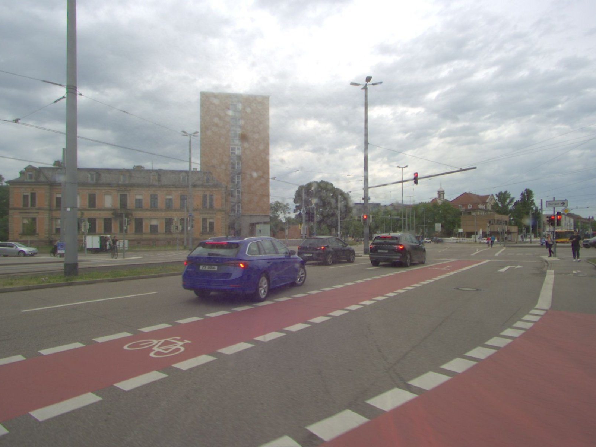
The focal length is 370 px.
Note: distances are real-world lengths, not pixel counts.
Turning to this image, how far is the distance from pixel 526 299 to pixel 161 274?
11156 millimetres

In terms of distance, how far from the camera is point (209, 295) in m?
9.06

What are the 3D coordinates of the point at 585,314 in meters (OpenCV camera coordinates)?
(5.66, 1.73, 7.40)

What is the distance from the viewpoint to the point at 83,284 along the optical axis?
1068 centimetres

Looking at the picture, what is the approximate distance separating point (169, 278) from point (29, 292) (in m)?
4.21

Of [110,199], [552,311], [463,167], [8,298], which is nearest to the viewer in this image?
[552,311]

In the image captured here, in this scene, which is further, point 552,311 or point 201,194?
point 201,194

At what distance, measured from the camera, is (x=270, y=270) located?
28.6 ft

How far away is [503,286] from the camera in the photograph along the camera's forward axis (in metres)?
11.3

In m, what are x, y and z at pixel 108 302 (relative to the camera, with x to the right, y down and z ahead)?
(-4.20, 1.68, 7.93)

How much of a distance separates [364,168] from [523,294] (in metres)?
21.5

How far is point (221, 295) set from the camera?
29.6ft

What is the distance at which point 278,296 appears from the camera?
30.0ft

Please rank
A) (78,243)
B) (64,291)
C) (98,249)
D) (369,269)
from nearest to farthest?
(64,291) < (78,243) < (369,269) < (98,249)

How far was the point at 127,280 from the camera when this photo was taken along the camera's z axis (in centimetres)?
1172

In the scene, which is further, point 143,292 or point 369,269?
point 369,269

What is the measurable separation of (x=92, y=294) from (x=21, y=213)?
6628 centimetres

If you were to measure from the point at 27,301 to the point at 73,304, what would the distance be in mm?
1206

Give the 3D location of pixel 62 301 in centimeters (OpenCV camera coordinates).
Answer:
(-523, 166, 792)

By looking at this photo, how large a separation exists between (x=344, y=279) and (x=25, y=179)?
6843 cm

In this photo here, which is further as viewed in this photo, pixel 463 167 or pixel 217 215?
pixel 217 215

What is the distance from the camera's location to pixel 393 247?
681 inches

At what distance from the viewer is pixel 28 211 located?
60.4 metres
